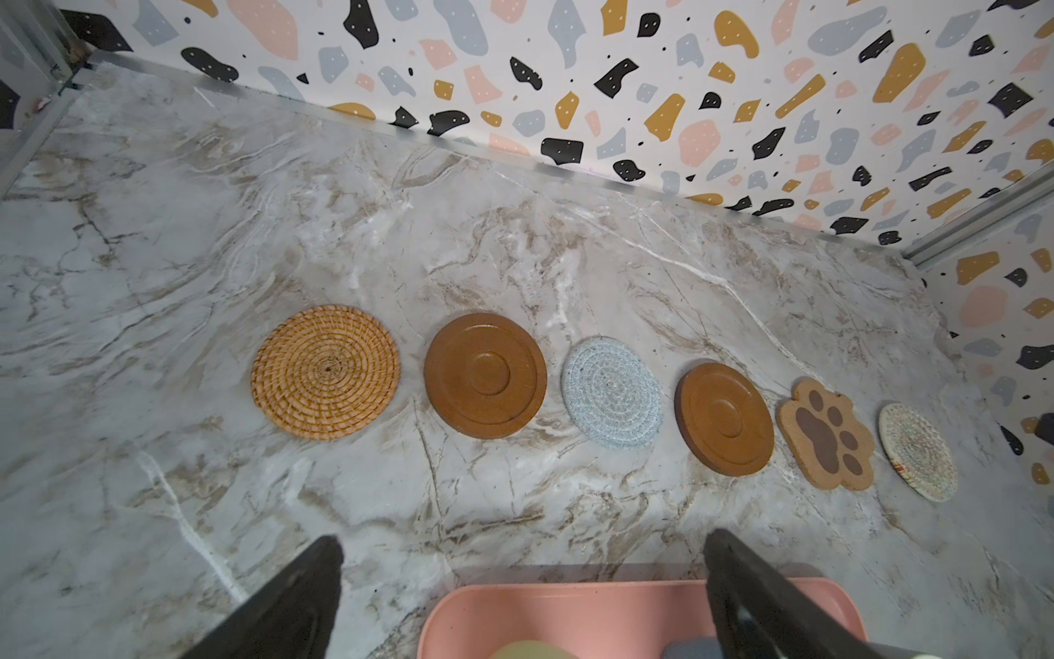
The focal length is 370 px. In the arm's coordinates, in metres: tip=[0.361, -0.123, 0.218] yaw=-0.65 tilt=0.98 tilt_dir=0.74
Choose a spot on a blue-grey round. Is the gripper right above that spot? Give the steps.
Blue-grey round: at (611, 383)
Going straight down, the gripper lands at: (441, 560)
Offset right in the picture ≈ 0.148 m
Offset up in the picture ≈ 0.140 m
Picture right, in the arm's axes = (cos(yaw), sin(yaw)) = (cos(-0.65), sin(-0.65)) = (0.796, -0.605)
Picture up, in the arm's axes = (-sin(yaw), cos(yaw)) = (0.605, 0.796)
Move = offset right × picture right + offset up × picture up = 0.148 × (0.796, -0.605) + 0.140 × (0.605, 0.796) = (0.203, 0.022) m
New position = tip + move = (0.361, -0.123) + (0.203, 0.022) = (0.564, -0.101) m
Distance to move = √(0.203² + 0.022²) = 0.204 m
Lined up (within 0.02 m)? 0.204 ≥ 0.02, so no
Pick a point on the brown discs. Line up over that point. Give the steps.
Brown discs: at (485, 383)
Going straight down, the gripper lands at: (441, 560)
Offset right in the picture ≈ 0.025 m
Offset up in the picture ≈ 0.128 m
Picture right, in the arm's axes = (cos(yaw), sin(yaw)) = (cos(-0.65), sin(-0.65)) = (0.796, -0.605)
Picture up, in the arm's axes = (-sin(yaw), cos(yaw)) = (0.605, 0.796)
Move = offset right × picture right + offset up × picture up = 0.025 × (0.796, -0.605) + 0.128 × (0.605, 0.796) = (0.097, 0.087) m
New position = tip + move = (0.361, -0.123) + (0.097, 0.087) = (0.458, -0.036) m
Distance to move = √(0.097² + 0.087²) = 0.130 m
Lined up already (within 0.02 m)? 0.130 ≥ 0.02, so no
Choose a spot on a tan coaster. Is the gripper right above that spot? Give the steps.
Tan coaster: at (325, 372)
Going straight down, the gripper lands at: (441, 560)
Offset right in the picture ≈ -0.104 m
Offset up in the picture ≈ 0.124 m
Picture right, in the arm's axes = (cos(yaw), sin(yaw)) = (cos(-0.65), sin(-0.65)) = (0.796, -0.605)
Picture up, in the arm's axes = (-sin(yaw), cos(yaw)) = (0.605, 0.796)
Move = offset right × picture right + offset up × picture up = -0.104 × (0.796, -0.605) + 0.124 × (0.605, 0.796) = (-0.008, 0.162) m
New position = tip + move = (0.361, -0.123) + (-0.008, 0.162) = (0.353, 0.039) m
Distance to move = √((-0.008)² + 0.162²) = 0.162 m
Lined up (within 0.02 m)? 0.162 ≥ 0.02, so no
